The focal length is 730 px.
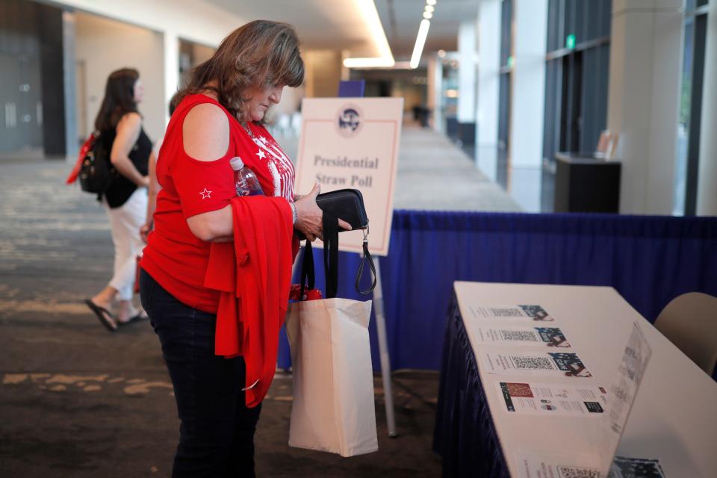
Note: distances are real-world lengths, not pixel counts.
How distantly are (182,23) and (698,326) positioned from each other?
1920 cm

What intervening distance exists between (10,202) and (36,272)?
455cm

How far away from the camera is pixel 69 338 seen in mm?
4219

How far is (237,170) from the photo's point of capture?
1.59 meters

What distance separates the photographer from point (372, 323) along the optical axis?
12.2 ft

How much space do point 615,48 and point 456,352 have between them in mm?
5637

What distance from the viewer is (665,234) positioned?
3.51 m

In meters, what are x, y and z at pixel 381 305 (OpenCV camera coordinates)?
(0.09, 0.27, 3.01)

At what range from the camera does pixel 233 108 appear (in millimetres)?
1626

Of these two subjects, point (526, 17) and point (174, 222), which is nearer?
point (174, 222)

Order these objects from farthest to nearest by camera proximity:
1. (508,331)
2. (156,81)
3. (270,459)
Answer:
(156,81)
(270,459)
(508,331)

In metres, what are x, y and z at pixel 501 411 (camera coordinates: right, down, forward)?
(0.31, 0.38, 1.58)

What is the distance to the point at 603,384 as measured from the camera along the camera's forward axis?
1.74 meters

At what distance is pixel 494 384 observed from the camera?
5.71 ft

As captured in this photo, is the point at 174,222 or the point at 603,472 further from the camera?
the point at 174,222

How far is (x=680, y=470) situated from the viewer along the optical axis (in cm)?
134

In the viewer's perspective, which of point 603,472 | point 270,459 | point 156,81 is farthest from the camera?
point 156,81

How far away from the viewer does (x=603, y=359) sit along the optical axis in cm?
193

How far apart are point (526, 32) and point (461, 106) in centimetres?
1218

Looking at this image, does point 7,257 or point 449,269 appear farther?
point 7,257

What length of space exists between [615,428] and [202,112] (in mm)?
1008

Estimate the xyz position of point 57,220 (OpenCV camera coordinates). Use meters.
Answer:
(-3.52, -0.21, 8.51)

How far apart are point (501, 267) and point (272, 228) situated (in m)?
2.21
